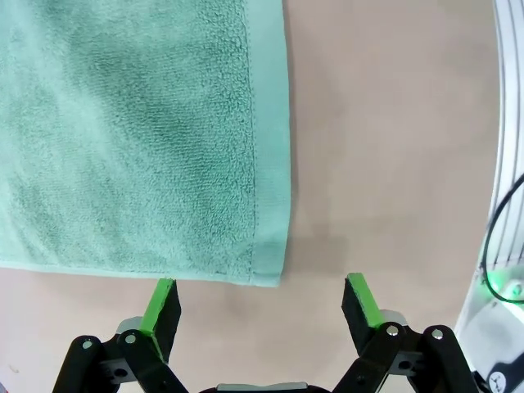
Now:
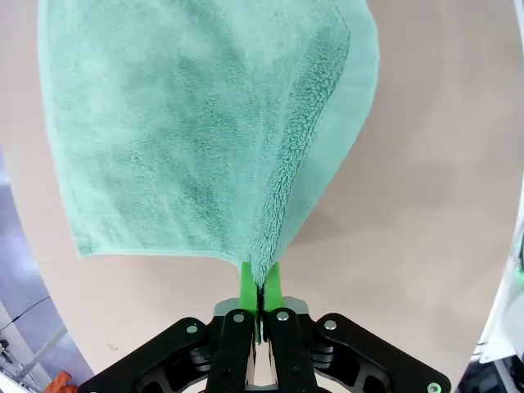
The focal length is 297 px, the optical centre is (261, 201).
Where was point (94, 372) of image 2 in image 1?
[9, 391]
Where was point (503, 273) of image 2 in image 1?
[462, 300]
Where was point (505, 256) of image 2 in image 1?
[466, 279]
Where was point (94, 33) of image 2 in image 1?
out of view
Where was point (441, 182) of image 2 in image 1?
[364, 174]
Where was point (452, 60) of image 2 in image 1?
out of view
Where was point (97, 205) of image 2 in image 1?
out of view
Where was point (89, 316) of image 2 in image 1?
out of view
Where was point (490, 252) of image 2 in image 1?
[445, 275]
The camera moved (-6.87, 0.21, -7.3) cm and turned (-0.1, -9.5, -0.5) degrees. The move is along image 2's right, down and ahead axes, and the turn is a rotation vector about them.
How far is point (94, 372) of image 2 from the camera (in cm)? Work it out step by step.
In image 1: (9, 391)
Lens distortion: too large to triangulate
Estimated depth ≈ 42.5 cm
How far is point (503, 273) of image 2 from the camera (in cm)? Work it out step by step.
In image 1: (462, 300)
Lens distortion: too large to triangulate
Estimated depth ≈ 22.3 cm
